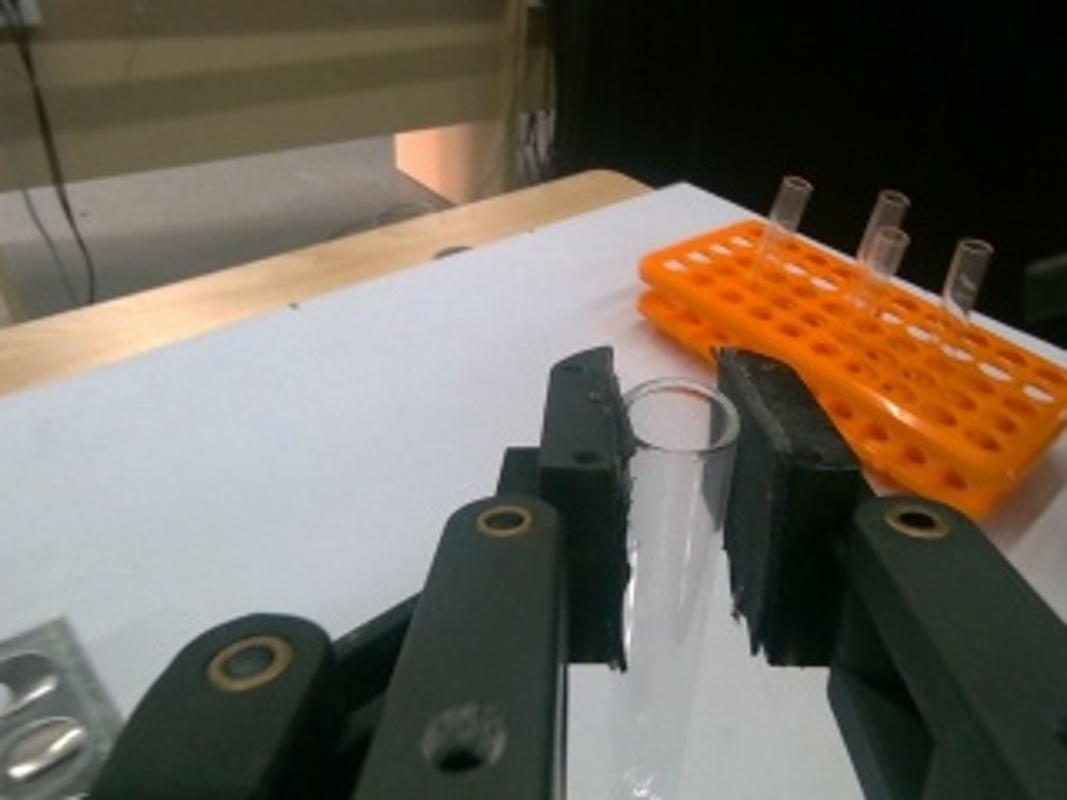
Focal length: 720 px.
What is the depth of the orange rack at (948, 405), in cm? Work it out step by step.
Actual size ≈ 23.8 cm
Edges: (649, 257), (1037, 456)
Size in pixels = √((1037 − 649)² + (456 − 257)²) = 436 px
Depth = focal length × actual size / size in pixels = 720 × 23.8 / 436 = 39.3 cm
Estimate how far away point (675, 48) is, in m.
1.373
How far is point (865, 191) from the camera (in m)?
1.189
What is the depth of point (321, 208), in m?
2.047
